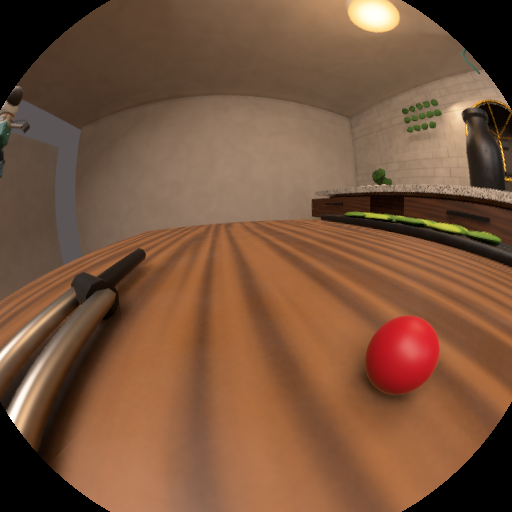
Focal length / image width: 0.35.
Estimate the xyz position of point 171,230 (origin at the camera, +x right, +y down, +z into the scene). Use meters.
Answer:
(-0.343, -0.104, 0.661)

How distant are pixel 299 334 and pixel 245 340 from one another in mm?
27

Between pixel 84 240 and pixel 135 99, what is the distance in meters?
2.90

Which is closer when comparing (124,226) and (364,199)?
(364,199)

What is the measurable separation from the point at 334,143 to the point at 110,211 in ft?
15.54

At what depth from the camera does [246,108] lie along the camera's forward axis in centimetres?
253.1

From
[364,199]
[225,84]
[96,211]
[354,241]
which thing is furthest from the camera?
[96,211]

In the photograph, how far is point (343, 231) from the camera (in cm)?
45.0

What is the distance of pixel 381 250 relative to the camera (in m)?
0.24

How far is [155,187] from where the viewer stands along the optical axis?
2.58m

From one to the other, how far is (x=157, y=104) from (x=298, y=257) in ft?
12.90

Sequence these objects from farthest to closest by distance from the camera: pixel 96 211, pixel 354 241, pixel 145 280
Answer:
pixel 96 211, pixel 354 241, pixel 145 280

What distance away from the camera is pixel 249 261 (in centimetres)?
21.0

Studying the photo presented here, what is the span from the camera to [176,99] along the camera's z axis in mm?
2175

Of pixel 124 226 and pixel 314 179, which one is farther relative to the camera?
pixel 314 179

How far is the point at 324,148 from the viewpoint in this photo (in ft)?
10.01

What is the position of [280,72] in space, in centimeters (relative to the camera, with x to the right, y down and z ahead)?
(39.0, -291.8, 171.8)

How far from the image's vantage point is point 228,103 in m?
2.43

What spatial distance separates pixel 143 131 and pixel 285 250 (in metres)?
3.66

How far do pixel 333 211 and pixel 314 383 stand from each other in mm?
2348

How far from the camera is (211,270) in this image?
183 mm

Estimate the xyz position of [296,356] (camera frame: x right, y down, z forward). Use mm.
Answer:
(18, 44, 68)

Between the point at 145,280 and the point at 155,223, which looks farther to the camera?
the point at 155,223
